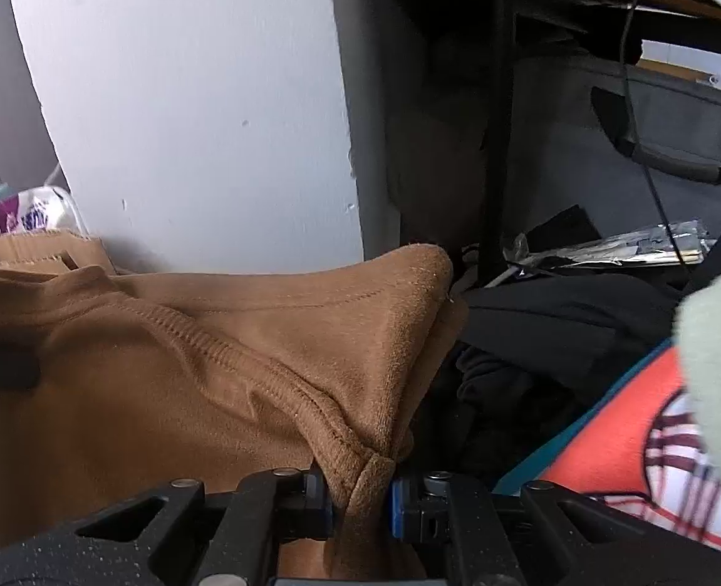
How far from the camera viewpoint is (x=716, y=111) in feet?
1.129

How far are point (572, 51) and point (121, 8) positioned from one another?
429 millimetres

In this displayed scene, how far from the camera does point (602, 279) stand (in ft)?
0.862

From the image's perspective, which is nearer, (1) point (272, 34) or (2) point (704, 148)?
(1) point (272, 34)

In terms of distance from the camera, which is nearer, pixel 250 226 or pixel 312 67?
pixel 312 67

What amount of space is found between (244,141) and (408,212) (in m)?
0.338

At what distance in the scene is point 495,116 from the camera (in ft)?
1.323

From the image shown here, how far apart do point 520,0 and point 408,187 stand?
0.296m

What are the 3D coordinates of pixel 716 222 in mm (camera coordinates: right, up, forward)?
(365, 83, 372)

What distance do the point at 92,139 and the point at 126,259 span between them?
11.3cm

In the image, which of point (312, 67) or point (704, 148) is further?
point (704, 148)

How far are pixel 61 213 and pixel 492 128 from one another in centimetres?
43.4

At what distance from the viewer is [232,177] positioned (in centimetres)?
32.0

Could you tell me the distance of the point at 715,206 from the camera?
0.370 metres

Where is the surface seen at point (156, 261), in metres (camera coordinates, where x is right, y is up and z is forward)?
(-0.173, 0.030, 0.369)

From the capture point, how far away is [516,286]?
27.9cm

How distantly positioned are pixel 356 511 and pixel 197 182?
0.288m

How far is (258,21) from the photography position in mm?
248

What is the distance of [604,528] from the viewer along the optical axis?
0.222 feet

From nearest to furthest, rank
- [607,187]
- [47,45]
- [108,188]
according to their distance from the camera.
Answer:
1. [47,45]
2. [108,188]
3. [607,187]

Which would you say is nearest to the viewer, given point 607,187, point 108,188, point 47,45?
point 47,45

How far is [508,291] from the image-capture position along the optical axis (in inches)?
10.98

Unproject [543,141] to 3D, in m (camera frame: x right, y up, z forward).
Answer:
(0.192, 0.164, 0.450)
